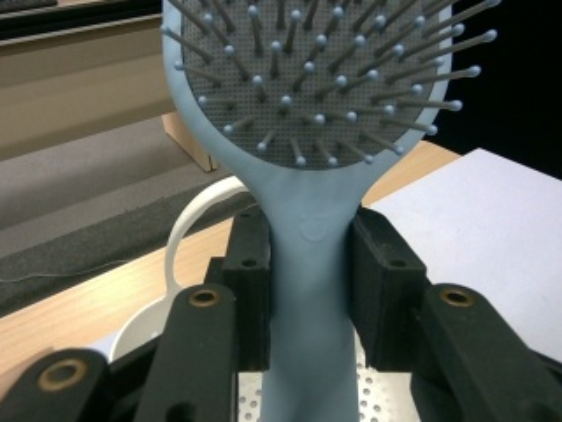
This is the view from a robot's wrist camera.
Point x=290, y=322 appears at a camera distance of 3.7 in.
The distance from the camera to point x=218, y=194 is 7.1 in.
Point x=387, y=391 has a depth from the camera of 10.0 in.
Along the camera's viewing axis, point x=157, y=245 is 57.2 in out.
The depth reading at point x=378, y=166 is 3.6 in.
